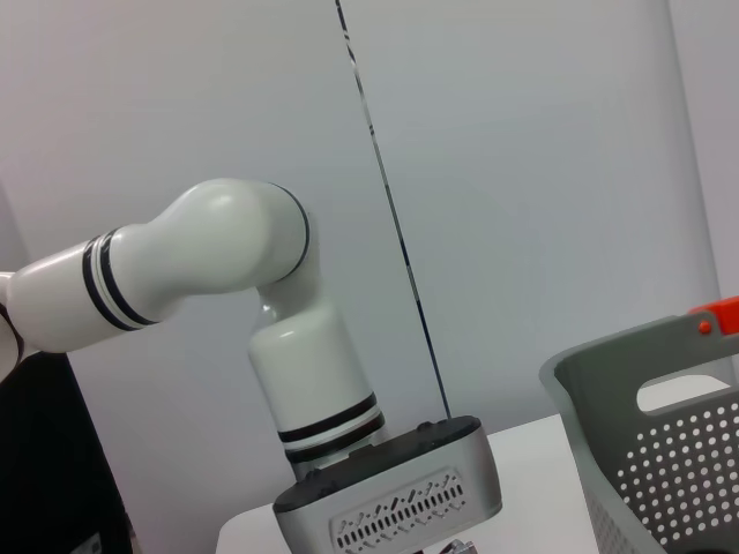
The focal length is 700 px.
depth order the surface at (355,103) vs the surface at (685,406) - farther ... the surface at (355,103)
